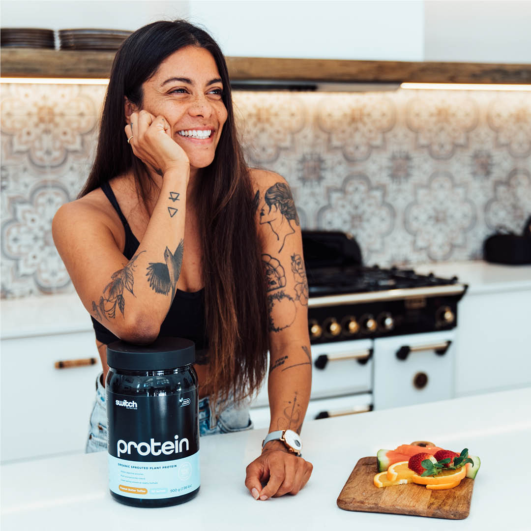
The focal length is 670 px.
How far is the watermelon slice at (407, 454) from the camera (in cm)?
99.7
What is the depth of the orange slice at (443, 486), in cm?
92.3
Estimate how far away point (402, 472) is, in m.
0.940
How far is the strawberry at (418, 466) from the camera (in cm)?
94.6
